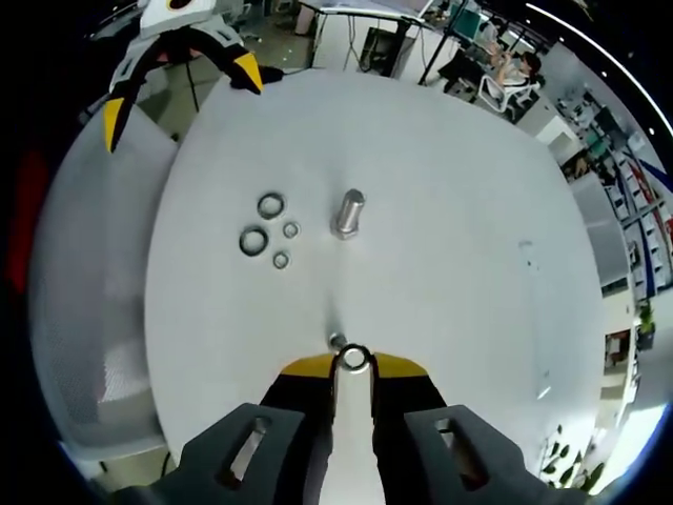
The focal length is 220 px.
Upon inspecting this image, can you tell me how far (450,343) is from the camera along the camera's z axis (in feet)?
0.772

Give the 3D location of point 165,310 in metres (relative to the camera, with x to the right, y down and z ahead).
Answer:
(-0.205, 0.061, 0.186)

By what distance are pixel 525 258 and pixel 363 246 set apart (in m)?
0.309

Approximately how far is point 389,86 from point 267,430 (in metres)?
0.572

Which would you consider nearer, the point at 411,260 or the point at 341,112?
the point at 411,260

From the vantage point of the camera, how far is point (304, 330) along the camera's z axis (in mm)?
212

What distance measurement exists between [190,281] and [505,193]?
535 mm

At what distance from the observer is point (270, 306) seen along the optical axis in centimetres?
21.4

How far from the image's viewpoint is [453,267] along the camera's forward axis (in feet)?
0.881

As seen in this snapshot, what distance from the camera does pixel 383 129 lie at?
32.9cm

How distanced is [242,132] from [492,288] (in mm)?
444

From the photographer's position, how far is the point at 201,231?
22.3 centimetres

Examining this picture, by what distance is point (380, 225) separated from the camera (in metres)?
0.266

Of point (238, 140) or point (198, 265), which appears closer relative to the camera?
point (198, 265)

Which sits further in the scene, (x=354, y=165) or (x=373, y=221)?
(x=354, y=165)

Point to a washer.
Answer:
(354, 359)

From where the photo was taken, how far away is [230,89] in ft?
1.030

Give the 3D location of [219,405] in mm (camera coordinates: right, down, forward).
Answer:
(-134, 156, 168)
